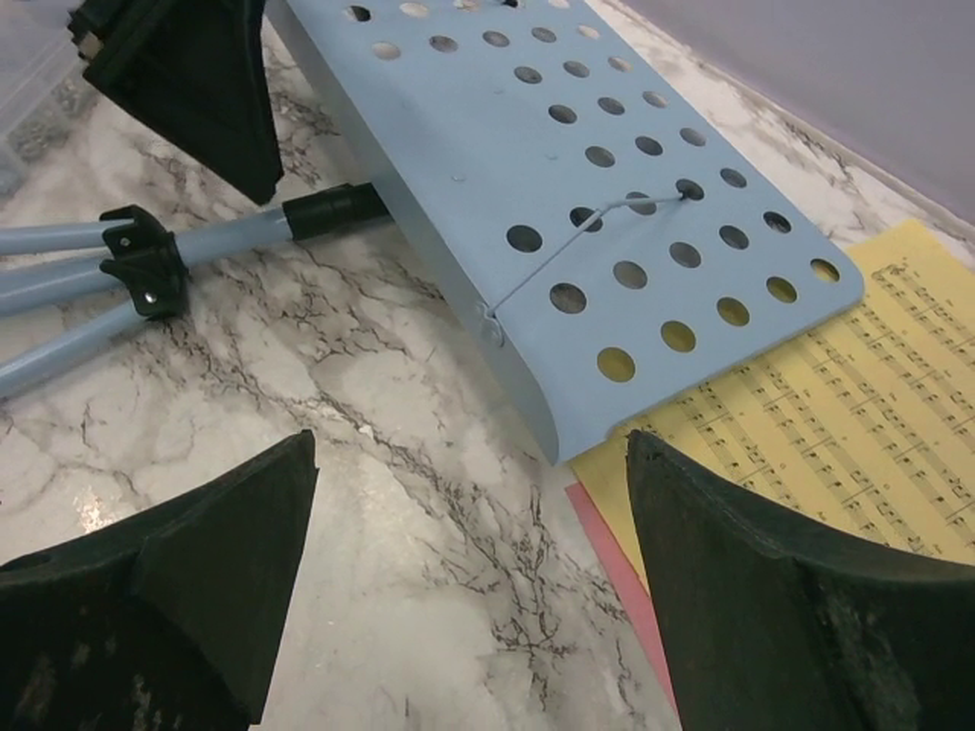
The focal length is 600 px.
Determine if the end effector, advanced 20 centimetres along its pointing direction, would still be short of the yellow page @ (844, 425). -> no
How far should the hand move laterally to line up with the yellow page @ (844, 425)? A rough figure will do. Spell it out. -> twenty centimetres right
